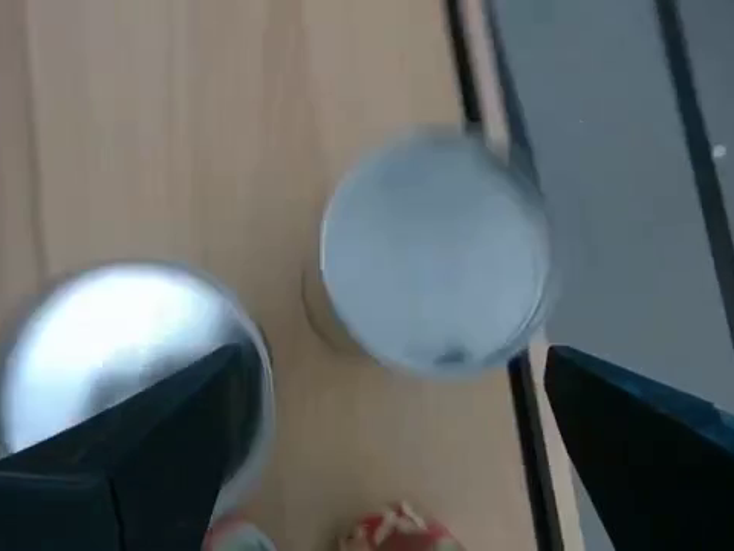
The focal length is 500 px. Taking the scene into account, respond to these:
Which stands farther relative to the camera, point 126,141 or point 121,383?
point 126,141

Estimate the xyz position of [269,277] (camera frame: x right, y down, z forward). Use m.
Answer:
(-0.044, 0.001, 0.227)

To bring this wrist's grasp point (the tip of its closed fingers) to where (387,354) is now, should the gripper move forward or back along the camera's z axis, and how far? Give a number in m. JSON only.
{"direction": "forward", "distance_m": 0.027}

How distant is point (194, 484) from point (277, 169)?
0.17 meters

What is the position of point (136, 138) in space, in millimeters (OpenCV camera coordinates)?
(-105, -62, 225)

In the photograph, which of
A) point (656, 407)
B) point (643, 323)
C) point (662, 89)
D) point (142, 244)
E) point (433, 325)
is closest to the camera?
point (656, 407)

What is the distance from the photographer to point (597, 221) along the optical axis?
1.27 m

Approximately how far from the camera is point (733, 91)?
1396 millimetres

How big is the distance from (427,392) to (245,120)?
15.3 centimetres

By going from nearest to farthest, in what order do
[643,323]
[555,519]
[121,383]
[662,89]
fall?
1. [121,383]
2. [555,519]
3. [643,323]
4. [662,89]

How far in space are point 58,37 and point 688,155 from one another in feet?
4.92

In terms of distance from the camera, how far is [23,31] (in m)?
0.27

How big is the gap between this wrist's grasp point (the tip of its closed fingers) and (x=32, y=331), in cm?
8.9

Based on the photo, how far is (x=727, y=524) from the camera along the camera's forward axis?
6.4 cm

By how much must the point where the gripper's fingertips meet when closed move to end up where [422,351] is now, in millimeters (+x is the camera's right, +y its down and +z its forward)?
(7, 2, 29)

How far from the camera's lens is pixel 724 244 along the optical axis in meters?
1.33

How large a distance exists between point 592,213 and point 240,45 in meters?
1.21

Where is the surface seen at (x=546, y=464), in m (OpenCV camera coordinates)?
(0.088, 0.092, 0.245)

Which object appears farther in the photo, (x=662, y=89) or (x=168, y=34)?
(x=662, y=89)

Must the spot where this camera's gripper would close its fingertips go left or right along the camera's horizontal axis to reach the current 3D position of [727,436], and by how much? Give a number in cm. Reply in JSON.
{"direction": "right", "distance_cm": 4.0}

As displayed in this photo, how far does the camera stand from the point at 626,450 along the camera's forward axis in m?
0.08

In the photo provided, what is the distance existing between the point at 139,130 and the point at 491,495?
23.3 centimetres

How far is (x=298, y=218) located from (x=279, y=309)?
43 millimetres

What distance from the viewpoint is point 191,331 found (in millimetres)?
124

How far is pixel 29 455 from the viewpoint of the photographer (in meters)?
0.06

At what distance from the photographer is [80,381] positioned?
0.12m

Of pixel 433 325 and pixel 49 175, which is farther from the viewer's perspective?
pixel 49 175
